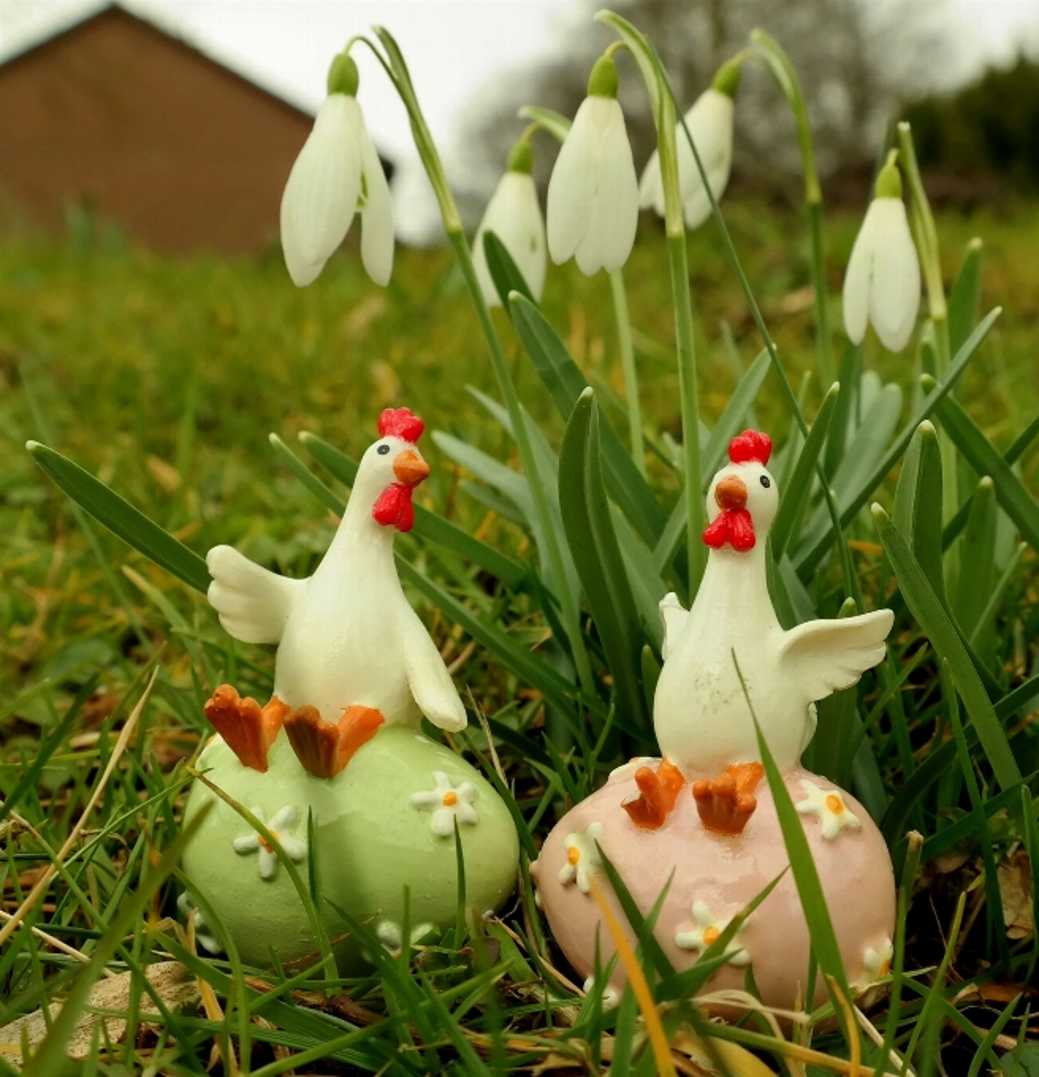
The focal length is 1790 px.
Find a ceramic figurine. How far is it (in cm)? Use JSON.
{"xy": [727, 783], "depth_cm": 21.7}
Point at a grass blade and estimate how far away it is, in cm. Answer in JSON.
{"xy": [802, 863], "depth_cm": 20.6}
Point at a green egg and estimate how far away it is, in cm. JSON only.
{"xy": [346, 846], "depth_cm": 22.7}
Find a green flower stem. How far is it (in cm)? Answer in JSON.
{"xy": [493, 346], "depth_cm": 26.1}
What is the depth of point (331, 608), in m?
0.238
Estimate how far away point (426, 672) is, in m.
0.239
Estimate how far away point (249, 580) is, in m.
0.236
